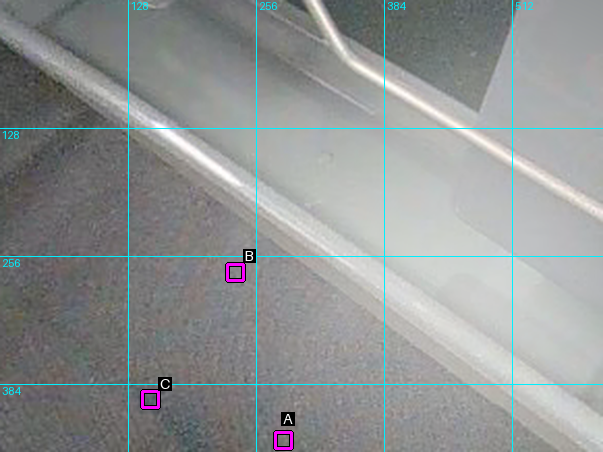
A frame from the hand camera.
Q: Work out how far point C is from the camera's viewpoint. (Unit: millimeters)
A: roughly 214 millimetres
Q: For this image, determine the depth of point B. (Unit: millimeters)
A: roughly 234 millimetres
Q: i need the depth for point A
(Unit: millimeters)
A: roughly 211 millimetres
